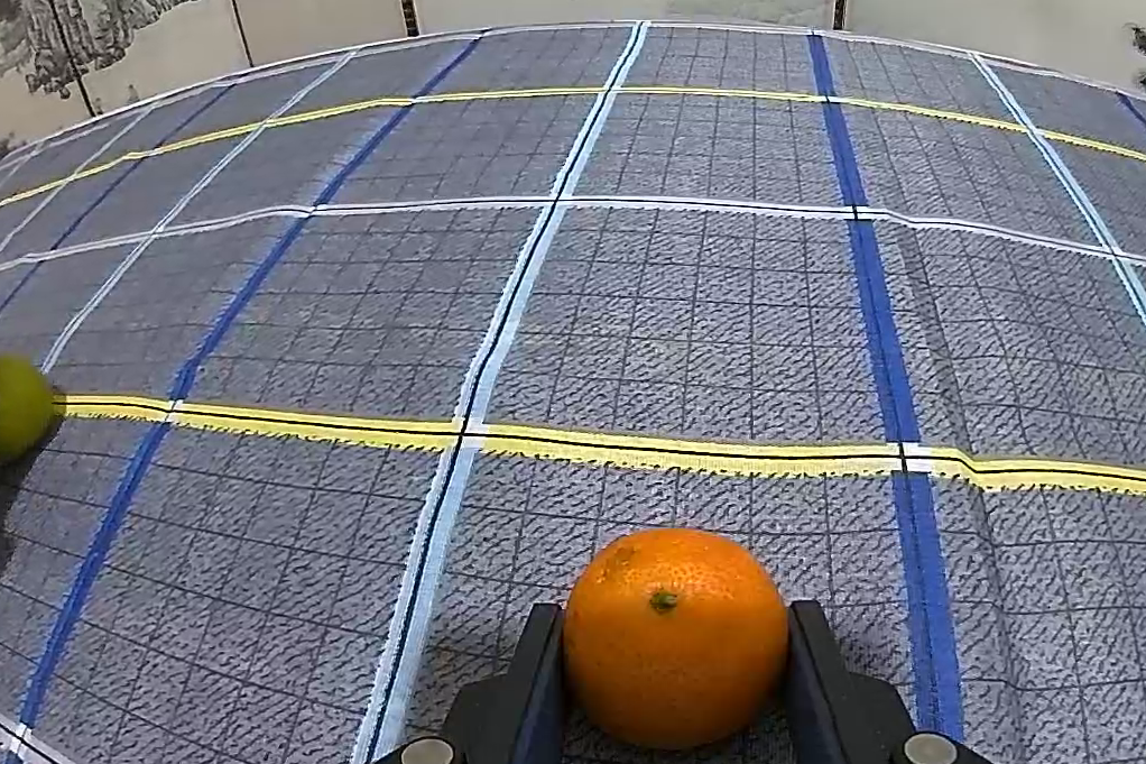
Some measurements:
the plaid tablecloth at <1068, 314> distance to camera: 0.186 meters
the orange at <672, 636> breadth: 0.035 meters
